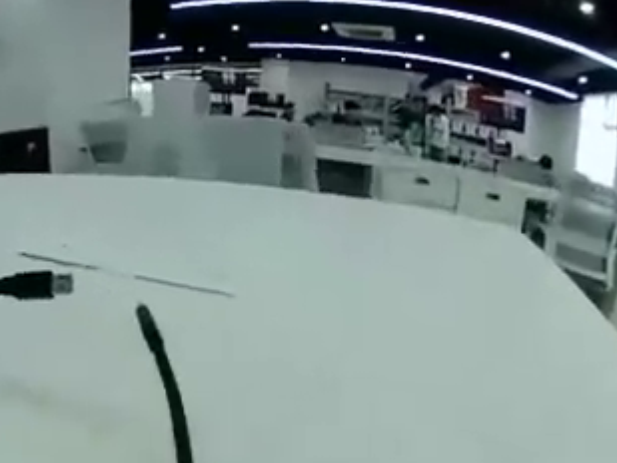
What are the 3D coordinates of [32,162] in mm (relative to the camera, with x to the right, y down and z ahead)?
(-1736, -511, 2287)

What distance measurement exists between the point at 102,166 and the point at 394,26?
4.776 metres

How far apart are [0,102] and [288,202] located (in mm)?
2816

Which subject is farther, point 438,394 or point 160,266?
point 160,266

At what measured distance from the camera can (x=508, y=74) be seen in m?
5.840

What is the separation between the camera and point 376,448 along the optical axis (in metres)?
0.209

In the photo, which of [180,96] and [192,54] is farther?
[192,54]

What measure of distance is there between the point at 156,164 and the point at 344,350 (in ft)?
3.270

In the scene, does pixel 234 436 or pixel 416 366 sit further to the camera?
pixel 416 366

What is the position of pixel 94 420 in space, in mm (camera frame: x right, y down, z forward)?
(-114, 104, 192)

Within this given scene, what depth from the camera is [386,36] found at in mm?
5589

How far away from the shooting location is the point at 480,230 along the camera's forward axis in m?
0.811

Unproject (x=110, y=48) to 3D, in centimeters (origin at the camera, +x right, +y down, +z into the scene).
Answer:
(-145.7, -153.1, 289.1)

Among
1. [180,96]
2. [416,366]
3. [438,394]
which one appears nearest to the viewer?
[438,394]

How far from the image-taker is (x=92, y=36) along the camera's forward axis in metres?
2.681

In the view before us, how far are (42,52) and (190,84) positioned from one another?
1111 mm

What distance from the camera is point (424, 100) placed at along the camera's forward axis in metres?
5.645

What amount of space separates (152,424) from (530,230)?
247.8 cm

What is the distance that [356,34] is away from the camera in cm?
558.9

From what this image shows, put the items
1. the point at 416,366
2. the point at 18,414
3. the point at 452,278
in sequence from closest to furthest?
1. the point at 18,414
2. the point at 416,366
3. the point at 452,278

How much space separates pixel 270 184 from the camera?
3.670 feet

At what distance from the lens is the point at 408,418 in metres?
0.238

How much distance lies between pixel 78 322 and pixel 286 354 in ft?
0.548
